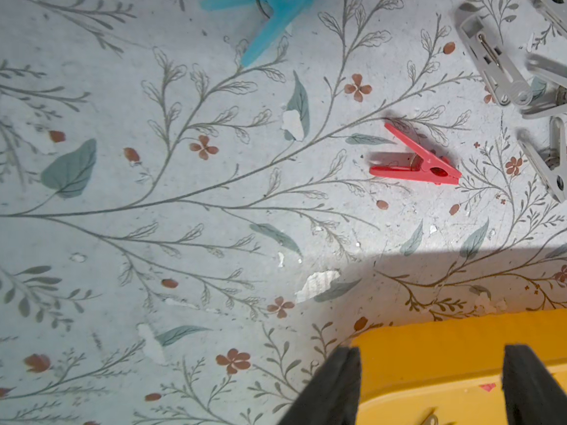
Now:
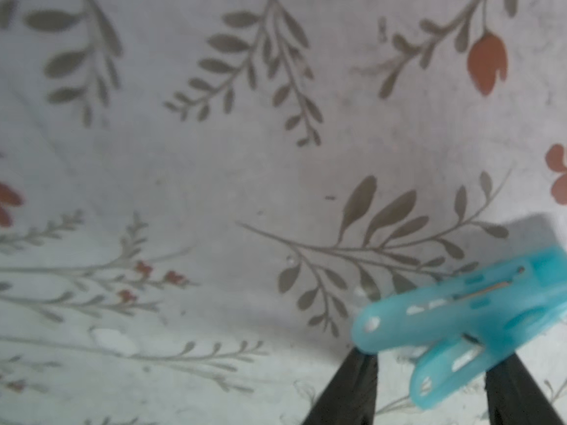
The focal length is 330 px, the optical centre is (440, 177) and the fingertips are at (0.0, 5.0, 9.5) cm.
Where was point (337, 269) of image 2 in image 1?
out of view
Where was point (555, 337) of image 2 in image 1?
[323, 36]
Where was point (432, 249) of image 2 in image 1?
out of view
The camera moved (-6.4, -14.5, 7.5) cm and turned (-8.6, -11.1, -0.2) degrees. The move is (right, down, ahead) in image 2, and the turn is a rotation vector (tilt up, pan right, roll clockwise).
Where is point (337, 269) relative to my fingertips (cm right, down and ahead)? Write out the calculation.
Same point in image 1: out of view, so can't triangulate
Depth by eye ≈ 8.3 cm
Right of the camera = (x − centre x) × depth / focal length = (337 − 440) × 8.3 / 330 = -2.6 cm
Down from the camera = (y − centre y) × depth / focal length = (269 − 177) × 8.3 / 330 = 2.3 cm
Offset = (right, down, depth) − fingertips = (-2.6, 2.3, 8.3) − (0.0, 5.0, 9.5) = (-2.6, -2.7, -1.2) cm
Would closing now pinch that exact spot? no
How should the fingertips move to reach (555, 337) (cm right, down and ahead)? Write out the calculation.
Same point in image 1: (323, 36)
Lens distortion: small
Without the rotation = (323, 36) rotated by (8.6, 11.1, 0.2) degrees = (386, -18)
Disparity in y = -18 − 337 = -355 px
Pixels from centre = -18 − 177 = -195 px
Depth = (focal length × move down − pixels from centre × move ahead) / disparity = (330 × (-14.5) − (-195) × 7.5) / (-355) = (-4785 − (-1462.5)) / (-355) = -3322.5 / (-355) = 9.4 cm
Right of the camera ≈ 3.3 cm
Down from the camera ≈ 4.3 cm
Offset = (right, down, depth) − fingertips = (3.3, 4.3, 9.4) − (0.0, 5.0, 9.5) = (3.3, -0.7, -0.1) cm
Would closing now pinch that exact spot? maybe
